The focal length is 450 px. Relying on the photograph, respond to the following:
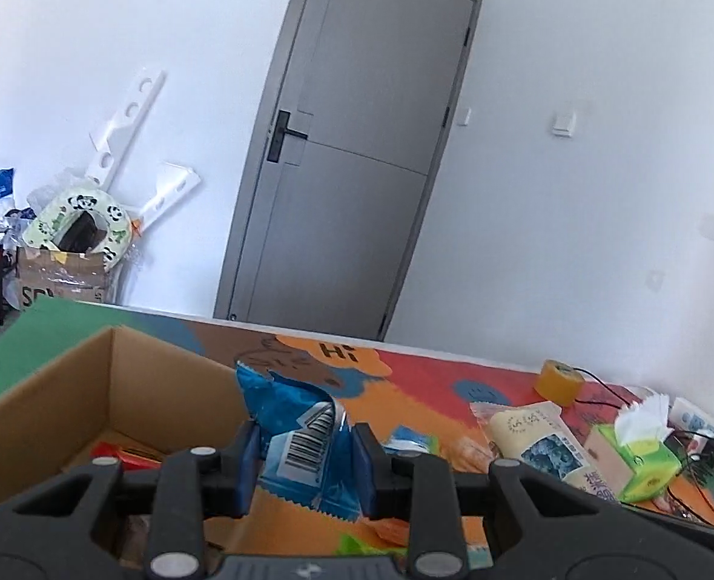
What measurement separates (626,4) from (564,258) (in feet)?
2.827

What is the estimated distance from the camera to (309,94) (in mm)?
1807

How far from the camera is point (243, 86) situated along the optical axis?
1716mm

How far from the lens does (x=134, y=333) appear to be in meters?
0.299

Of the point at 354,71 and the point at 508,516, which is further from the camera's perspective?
the point at 354,71

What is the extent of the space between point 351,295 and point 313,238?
348 millimetres

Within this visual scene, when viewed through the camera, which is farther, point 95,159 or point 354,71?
point 354,71

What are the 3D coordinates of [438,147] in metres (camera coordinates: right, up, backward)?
(0.396, 0.678, -2.056)

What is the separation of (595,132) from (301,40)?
1.236m

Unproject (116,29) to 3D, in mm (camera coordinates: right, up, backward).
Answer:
(-953, 1115, -1457)

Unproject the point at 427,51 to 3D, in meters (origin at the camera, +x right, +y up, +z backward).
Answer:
(0.351, 1.111, -1.879)

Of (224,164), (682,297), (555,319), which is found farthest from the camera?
(224,164)

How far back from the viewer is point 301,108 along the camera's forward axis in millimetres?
1821

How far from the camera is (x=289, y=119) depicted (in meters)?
1.822

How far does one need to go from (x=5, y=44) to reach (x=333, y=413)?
2190 mm

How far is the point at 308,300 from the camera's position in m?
2.133

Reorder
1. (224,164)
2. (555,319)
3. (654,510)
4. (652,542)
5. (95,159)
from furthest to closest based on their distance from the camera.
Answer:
(224,164) > (95,159) > (555,319) > (654,510) > (652,542)

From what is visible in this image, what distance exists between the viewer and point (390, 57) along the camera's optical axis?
1848 millimetres

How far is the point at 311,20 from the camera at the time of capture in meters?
1.695

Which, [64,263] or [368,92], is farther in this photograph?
[368,92]

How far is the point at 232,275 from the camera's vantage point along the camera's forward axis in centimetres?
197.0

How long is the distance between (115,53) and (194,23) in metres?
0.353

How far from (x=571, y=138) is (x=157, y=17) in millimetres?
1634
